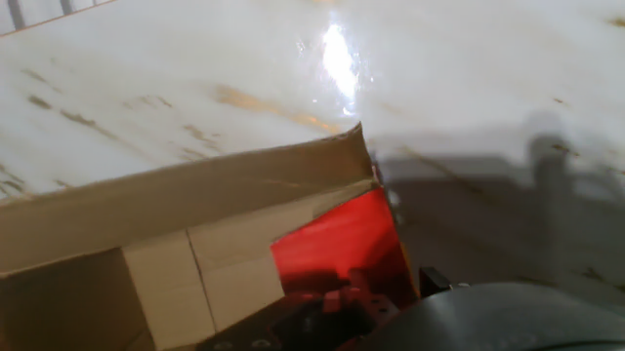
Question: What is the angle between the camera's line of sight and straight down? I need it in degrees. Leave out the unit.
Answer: 9

